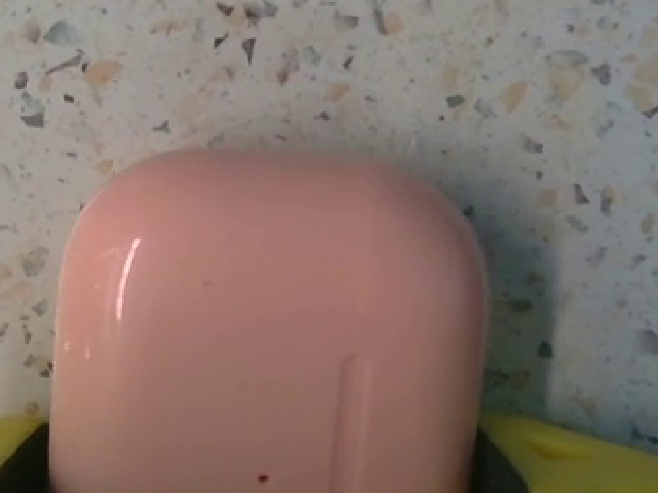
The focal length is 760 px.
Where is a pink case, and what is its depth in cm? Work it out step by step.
Position in the image: (270, 354)
Edge pixels: (53, 389), (478, 389)
Apparent size = 478 - 53 = 425 px
Real size: about 4.3 cm
Distance = focal length * real size / apparent size = 760 * 4.3 / 425 = 7.7 cm
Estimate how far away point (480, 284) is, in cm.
7.6
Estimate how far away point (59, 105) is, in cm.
9.0
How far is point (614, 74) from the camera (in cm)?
8.9
